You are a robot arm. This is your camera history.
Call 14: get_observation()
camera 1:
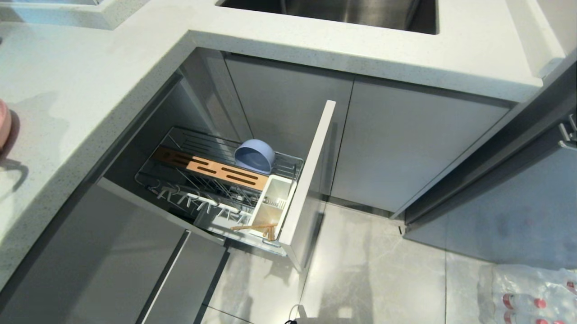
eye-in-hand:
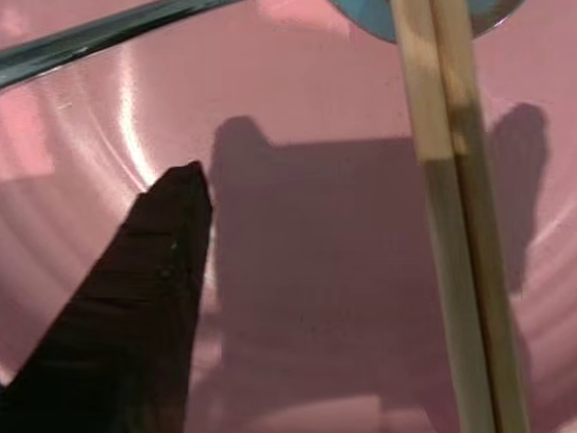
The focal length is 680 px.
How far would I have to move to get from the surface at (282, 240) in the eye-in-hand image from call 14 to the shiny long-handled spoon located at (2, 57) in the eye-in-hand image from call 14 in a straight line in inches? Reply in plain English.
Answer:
It's about 2.7 inches.
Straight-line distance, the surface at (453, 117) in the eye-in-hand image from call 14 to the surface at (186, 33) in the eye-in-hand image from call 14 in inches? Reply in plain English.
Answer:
It comes to 2.5 inches.
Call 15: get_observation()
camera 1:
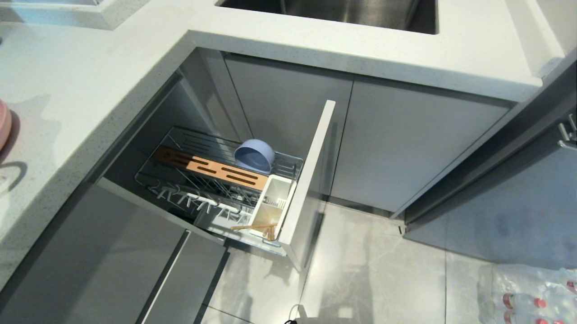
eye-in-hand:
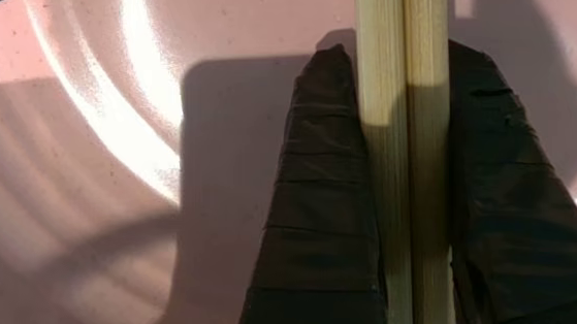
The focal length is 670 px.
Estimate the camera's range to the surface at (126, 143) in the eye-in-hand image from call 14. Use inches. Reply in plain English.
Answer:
6.2 inches or so.
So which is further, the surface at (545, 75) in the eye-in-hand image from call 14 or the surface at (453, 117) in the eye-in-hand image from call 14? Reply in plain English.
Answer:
Probably the surface at (545, 75) in the eye-in-hand image from call 14.
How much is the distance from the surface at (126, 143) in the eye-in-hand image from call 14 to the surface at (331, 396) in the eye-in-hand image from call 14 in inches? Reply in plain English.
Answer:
Roughly 2.9 inches in a straight line.
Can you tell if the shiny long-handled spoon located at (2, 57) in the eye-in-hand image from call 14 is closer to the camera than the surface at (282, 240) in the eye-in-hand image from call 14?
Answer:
yep
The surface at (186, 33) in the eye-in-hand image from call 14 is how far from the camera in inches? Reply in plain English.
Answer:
Somewhere near 6.0 inches.
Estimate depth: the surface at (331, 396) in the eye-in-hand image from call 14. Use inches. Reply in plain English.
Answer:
6.2 inches from the camera.
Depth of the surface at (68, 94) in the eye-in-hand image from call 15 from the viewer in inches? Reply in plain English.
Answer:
Looks like 5.2 inches.
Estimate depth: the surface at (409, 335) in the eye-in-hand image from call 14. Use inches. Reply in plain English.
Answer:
Estimated at 6.3 inches.
